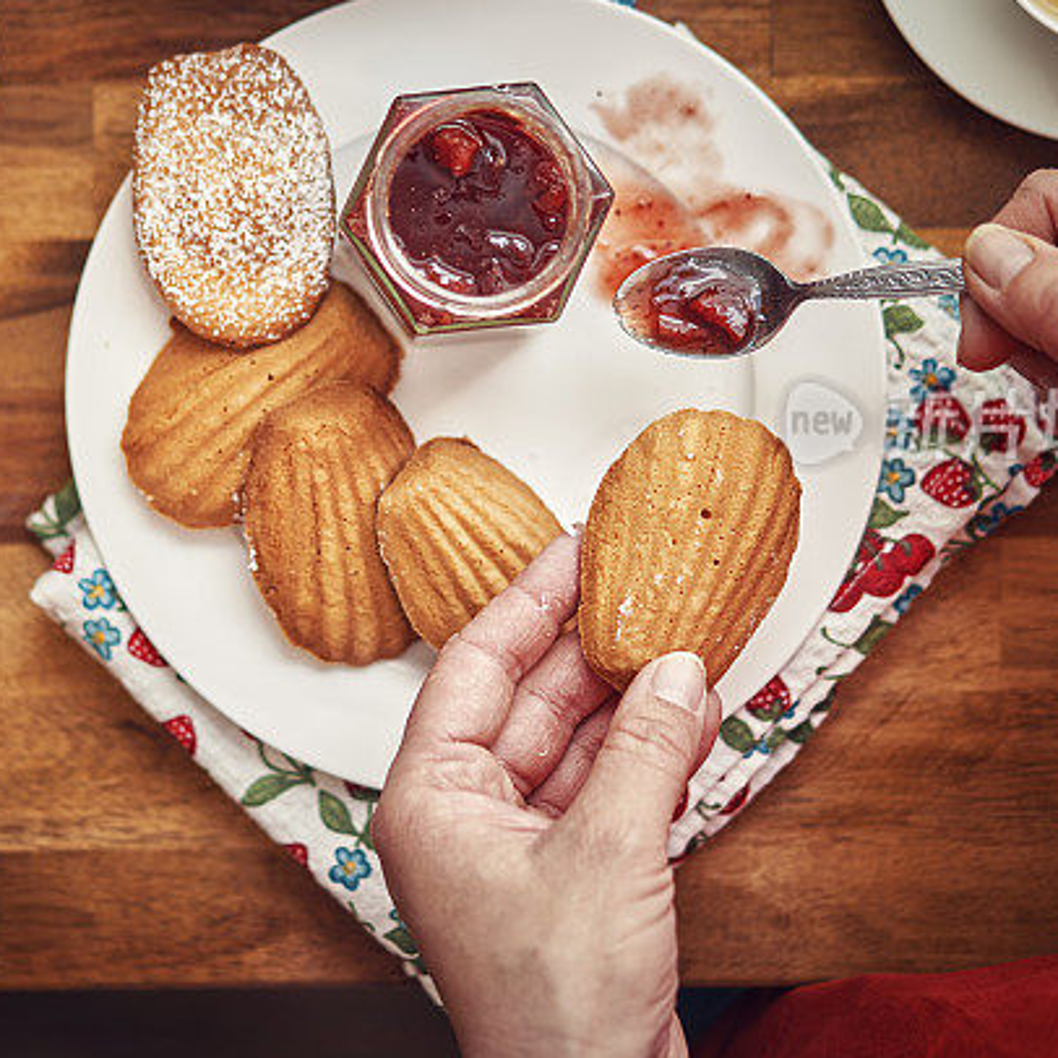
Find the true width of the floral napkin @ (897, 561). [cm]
I'd say 24.1 centimetres.
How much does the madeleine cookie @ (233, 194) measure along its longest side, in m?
0.074 metres, roughly.
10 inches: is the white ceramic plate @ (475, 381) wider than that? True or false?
false
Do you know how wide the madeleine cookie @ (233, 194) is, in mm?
Something like 50 millimetres.
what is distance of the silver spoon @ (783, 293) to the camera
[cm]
Its depth is about 50.4 centimetres.
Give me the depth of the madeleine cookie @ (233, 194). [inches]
Approximately 19.6 inches.
